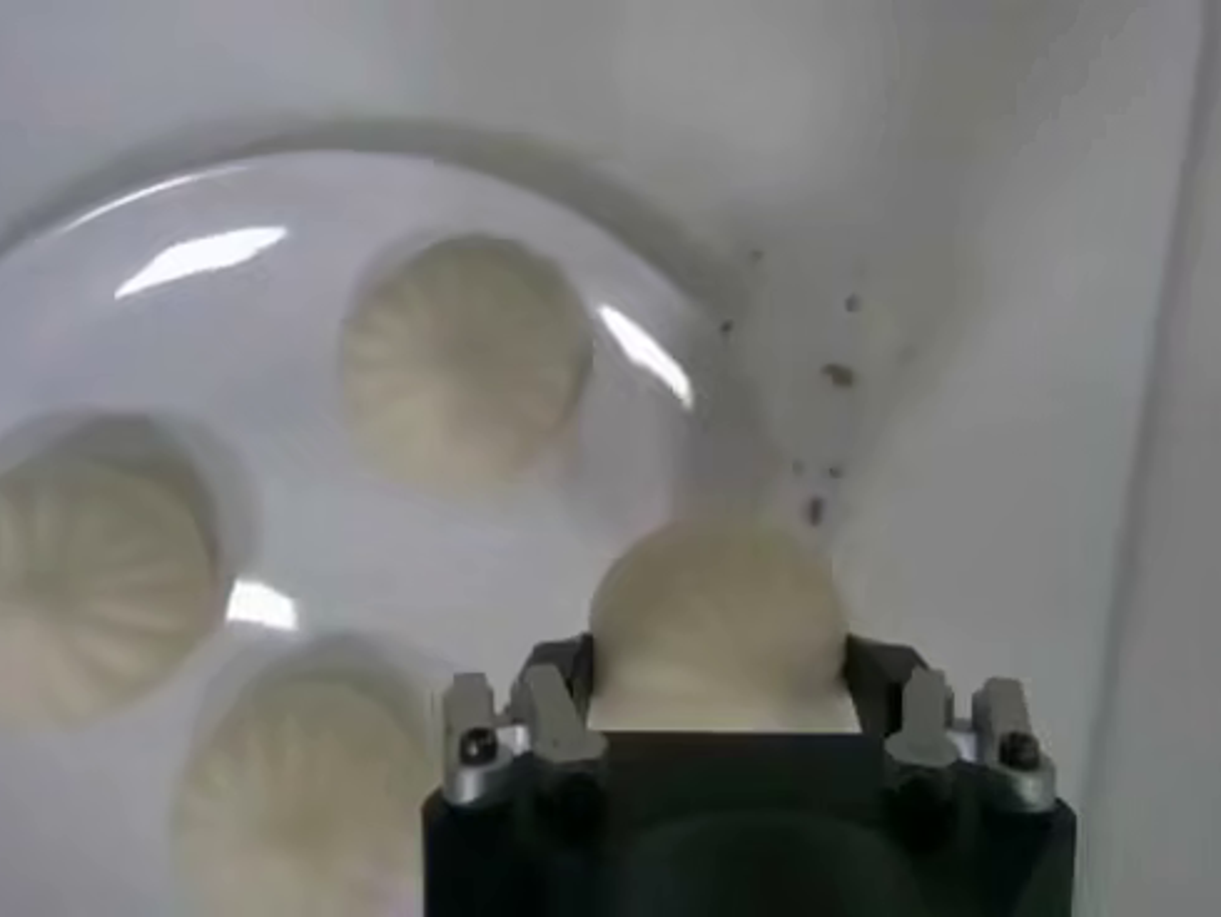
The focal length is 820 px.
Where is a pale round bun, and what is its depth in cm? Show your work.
Location: (61, 591)
Opposite edges: (0, 479), (114, 706)
Span in the image = √((114 - 0)² + (706 - 479)²) = 254 px
Actual span ≈ 8.8 cm
Depth = focal length · actual span / span in the image = 820 · 8.8 / 254 = 28.4 cm
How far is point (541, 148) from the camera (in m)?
0.330
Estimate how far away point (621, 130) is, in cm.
33.9
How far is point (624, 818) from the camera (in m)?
0.142
